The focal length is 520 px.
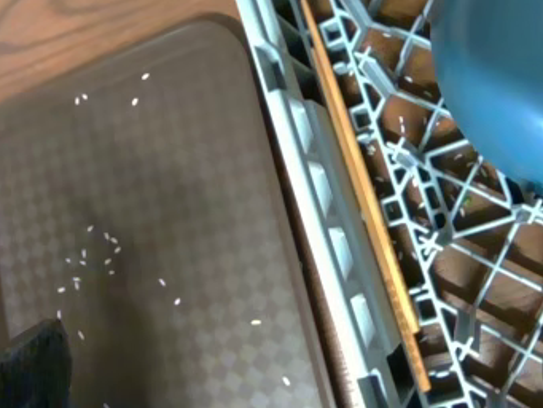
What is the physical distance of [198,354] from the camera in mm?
408

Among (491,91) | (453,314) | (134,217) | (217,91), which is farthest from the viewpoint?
(134,217)

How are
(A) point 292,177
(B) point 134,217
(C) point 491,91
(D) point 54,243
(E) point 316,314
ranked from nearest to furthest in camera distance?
(C) point 491,91, (A) point 292,177, (E) point 316,314, (B) point 134,217, (D) point 54,243

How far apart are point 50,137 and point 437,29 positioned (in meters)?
0.35

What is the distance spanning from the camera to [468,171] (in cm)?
33.0

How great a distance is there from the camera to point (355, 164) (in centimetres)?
33.8

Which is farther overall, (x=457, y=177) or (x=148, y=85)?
(x=148, y=85)

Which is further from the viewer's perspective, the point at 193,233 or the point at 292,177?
the point at 193,233

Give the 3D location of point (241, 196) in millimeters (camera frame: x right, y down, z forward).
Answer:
(-22, -6, 398)

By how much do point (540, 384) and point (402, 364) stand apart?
0.24 metres

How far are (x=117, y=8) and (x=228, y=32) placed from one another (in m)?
0.12

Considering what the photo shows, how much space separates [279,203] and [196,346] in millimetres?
129

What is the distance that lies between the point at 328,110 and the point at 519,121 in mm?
141

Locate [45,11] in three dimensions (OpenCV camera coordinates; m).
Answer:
(-0.208, -0.178, 0.485)

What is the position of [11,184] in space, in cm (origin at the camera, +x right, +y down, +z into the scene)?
(-23.4, -1.9, 48.7)

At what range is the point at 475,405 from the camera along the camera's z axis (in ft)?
1.04

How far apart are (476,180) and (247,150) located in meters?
0.17

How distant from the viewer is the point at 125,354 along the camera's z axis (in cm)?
43.4

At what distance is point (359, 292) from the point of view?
286mm

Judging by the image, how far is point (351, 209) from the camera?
12.81 inches

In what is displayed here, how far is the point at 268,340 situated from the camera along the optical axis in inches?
15.22

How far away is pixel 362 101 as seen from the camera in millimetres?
356

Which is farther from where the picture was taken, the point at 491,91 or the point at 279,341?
the point at 279,341
